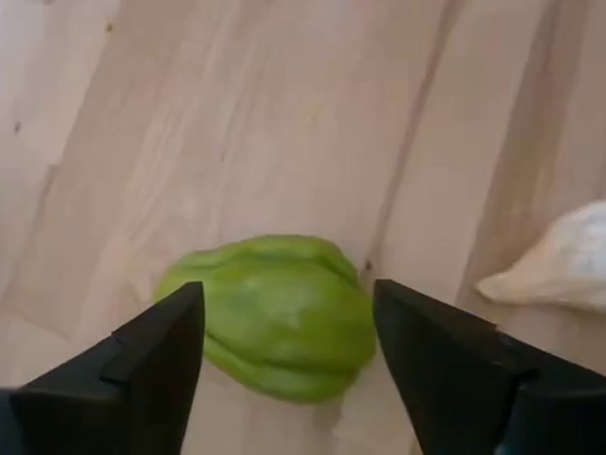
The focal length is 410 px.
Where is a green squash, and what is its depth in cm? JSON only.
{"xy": [291, 336], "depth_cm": 15.6}
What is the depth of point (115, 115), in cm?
23.9
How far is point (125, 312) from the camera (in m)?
0.224
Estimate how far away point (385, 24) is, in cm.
22.2
